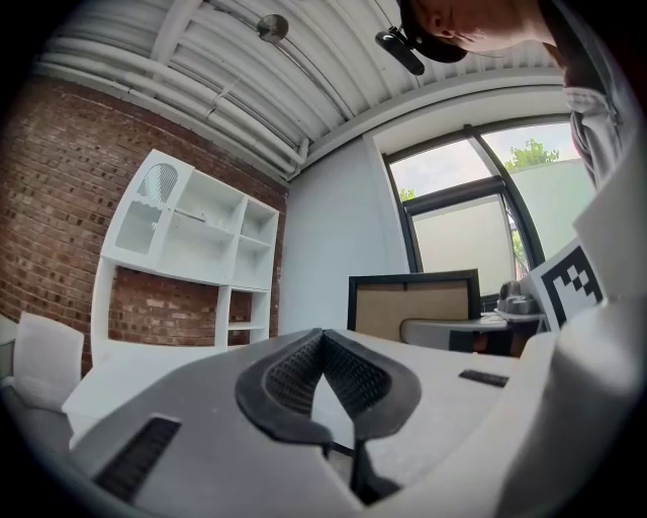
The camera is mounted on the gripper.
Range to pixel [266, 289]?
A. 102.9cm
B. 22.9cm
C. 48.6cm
A
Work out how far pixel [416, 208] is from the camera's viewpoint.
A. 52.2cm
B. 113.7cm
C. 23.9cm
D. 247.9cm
B
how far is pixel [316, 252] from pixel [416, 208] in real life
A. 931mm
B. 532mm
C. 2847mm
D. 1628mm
A
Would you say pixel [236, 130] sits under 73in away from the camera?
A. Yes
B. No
A
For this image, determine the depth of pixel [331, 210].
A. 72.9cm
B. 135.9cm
B
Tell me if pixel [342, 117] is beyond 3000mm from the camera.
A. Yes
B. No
B
